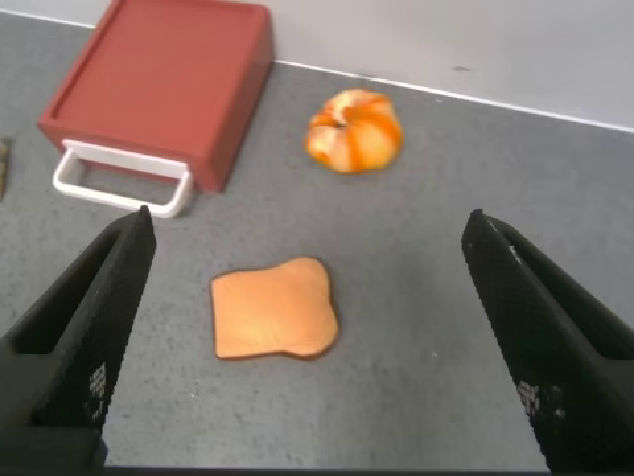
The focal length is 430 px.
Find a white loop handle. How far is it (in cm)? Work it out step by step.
Location: (156, 165)
Endpoints: (117, 207), (129, 153)
Apparent span = √((129 − 117)² + (207 − 153)²) = 55 px
Real span ≈ 6.0 cm
Depth = focal length × real span / apparent span = 430 × 6.0 / 55 = 46.9 cm
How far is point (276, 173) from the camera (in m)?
0.489
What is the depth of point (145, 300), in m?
0.443
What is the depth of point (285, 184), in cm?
48.2
